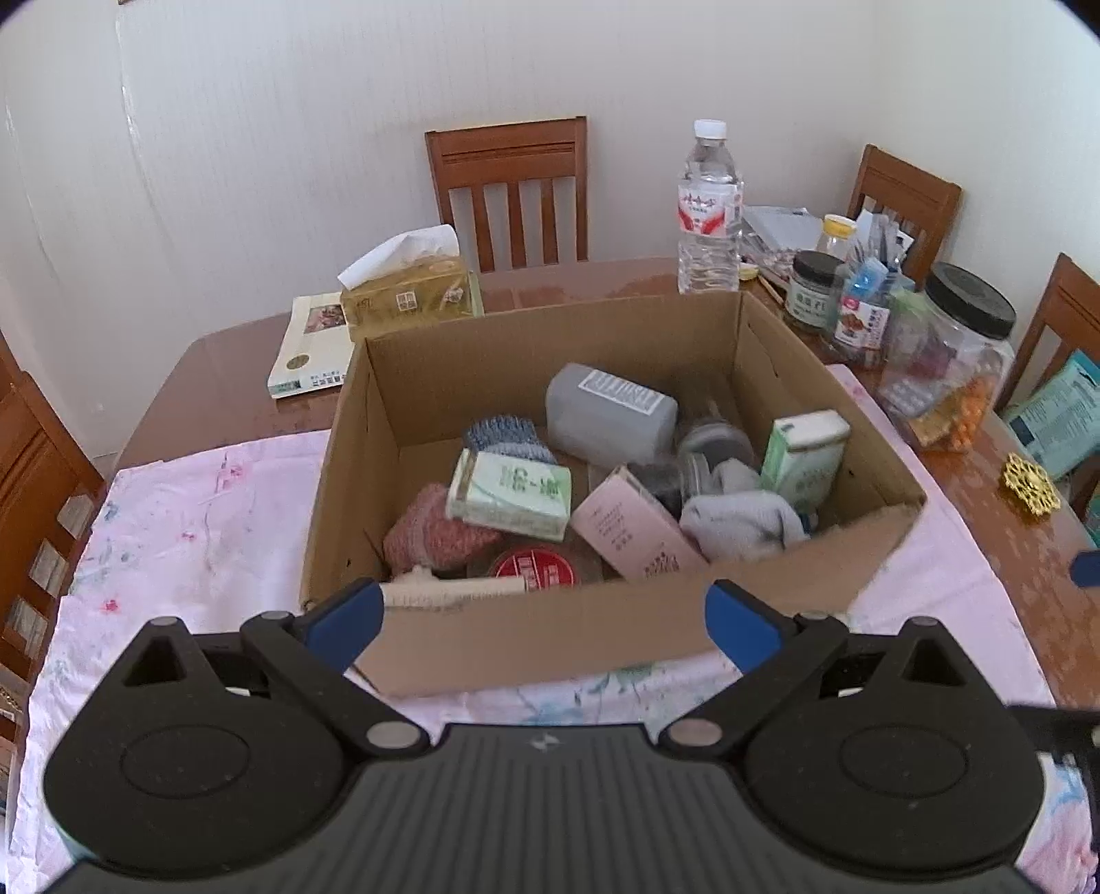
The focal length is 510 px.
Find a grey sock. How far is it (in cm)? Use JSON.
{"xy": [746, 520], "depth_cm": 23.5}
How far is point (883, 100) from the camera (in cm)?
93.7
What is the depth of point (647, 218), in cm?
128.1
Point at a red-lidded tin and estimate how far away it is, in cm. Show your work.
Pixel: (537, 568)
Edges: (490, 571), (571, 564)
Span in the image = √((571 - 490)² + (571 - 564)²) = 81 px
Actual span ≈ 4.5 cm
Distance from the camera = focal length × actual span / span in the image = 510 × 4.5 / 81 = 28.3 cm
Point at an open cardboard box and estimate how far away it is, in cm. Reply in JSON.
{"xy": [551, 640], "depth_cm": 21.8}
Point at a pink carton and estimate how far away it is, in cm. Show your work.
Pixel: (636, 527)
Edges: (610, 564), (666, 510)
Span in the image = √((666 - 610)² + (564 - 510)²) = 78 px
Actual span ≈ 4.2 cm
Distance from the camera = focal length × actual span / span in the image = 510 × 4.2 / 78 = 27.5 cm
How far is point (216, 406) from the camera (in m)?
0.486
